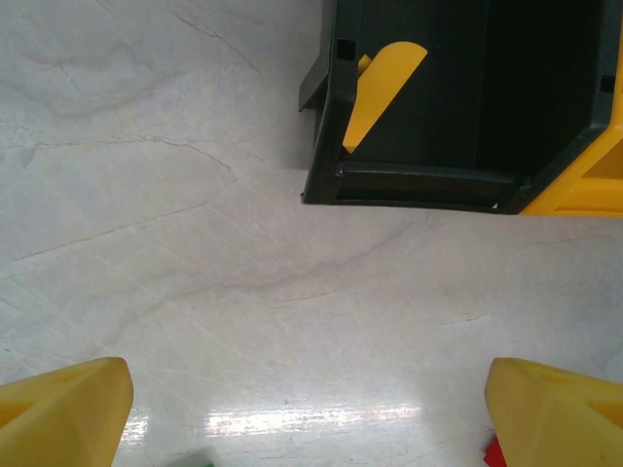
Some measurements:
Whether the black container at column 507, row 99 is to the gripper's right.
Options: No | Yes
Yes
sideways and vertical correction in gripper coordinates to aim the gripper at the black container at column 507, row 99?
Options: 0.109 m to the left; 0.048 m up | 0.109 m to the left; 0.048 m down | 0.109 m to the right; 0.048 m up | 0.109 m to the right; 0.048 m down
0.109 m to the right; 0.048 m up
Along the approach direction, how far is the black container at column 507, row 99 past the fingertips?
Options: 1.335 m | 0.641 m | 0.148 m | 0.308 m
0.148 m
